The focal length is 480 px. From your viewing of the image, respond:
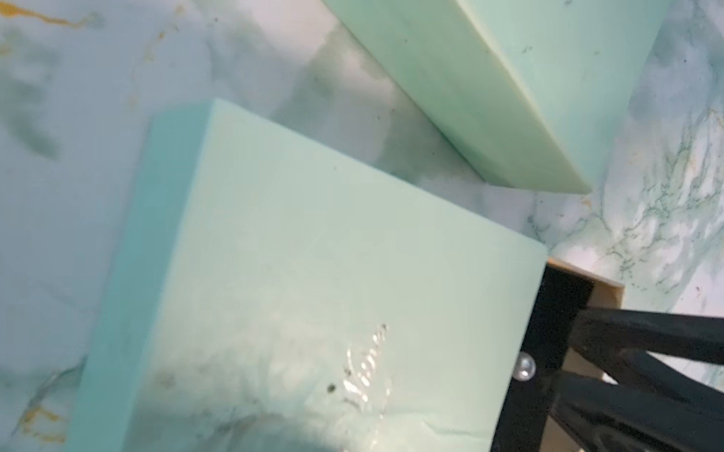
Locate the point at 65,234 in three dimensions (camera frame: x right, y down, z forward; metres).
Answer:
(-0.057, 0.002, 0.091)

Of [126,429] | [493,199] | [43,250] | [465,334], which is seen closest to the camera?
[126,429]

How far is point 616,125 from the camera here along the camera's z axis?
139 mm

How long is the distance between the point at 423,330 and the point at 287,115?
0.06 m

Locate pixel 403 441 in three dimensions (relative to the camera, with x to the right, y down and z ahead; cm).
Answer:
(0.9, 4.4, 10.4)

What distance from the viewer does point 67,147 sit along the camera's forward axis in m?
0.09

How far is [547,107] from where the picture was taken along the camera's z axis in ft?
0.39

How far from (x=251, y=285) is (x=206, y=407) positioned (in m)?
0.02

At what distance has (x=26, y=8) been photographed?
85 millimetres

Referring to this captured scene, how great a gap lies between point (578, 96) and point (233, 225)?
0.315 feet

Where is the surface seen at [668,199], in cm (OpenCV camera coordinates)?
(15.1, -1.2, 24.8)

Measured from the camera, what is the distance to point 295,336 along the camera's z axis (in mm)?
84

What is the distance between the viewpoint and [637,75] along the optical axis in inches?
5.65

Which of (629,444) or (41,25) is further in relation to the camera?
(629,444)

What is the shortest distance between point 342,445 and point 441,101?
86 mm

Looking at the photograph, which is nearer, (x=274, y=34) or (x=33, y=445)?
(x=33, y=445)

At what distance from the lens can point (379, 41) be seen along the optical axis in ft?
0.41

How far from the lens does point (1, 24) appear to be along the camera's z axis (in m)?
0.08

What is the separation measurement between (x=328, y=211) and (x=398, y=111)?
0.204 ft

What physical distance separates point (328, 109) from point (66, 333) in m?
0.08

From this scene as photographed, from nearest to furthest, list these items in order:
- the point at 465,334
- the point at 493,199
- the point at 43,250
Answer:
the point at 43,250, the point at 465,334, the point at 493,199

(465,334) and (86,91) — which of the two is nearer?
(86,91)

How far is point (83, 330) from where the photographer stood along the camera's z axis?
0.09 meters
